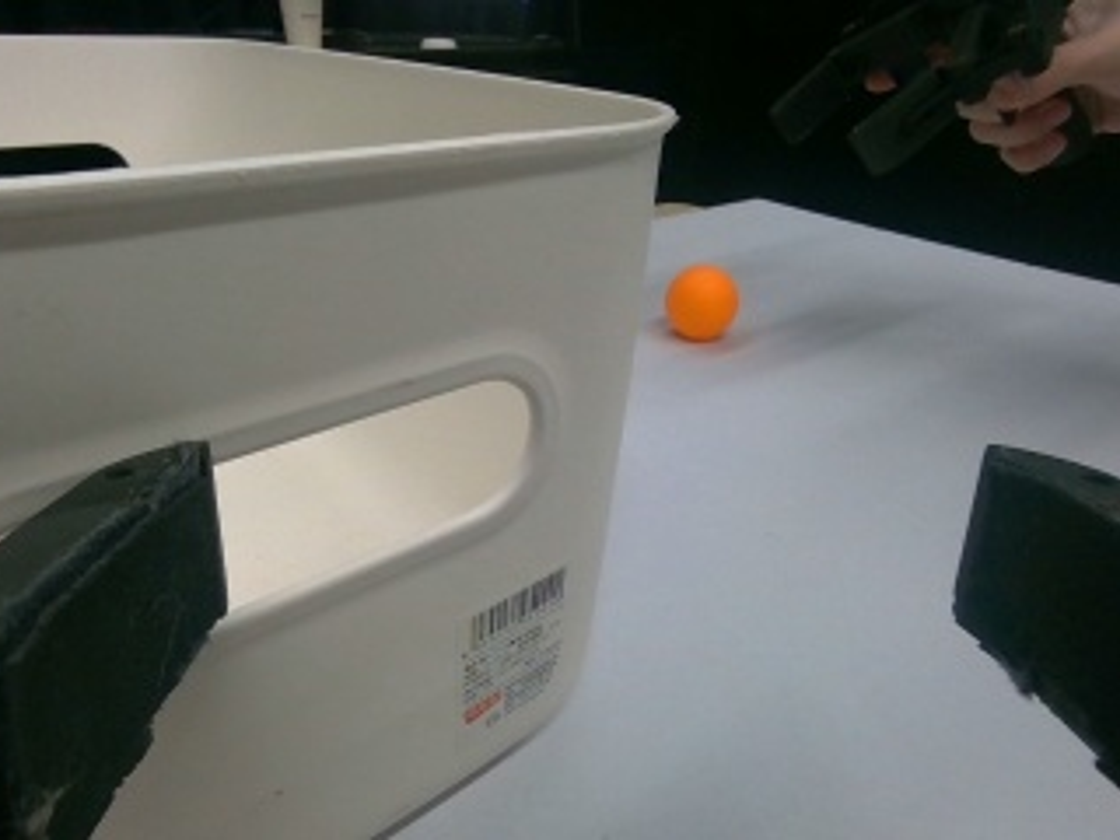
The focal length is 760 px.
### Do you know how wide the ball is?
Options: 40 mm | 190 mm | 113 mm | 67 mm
40 mm

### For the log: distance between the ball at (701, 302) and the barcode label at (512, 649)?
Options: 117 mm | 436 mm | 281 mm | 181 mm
281 mm

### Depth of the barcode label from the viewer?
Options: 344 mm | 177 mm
177 mm

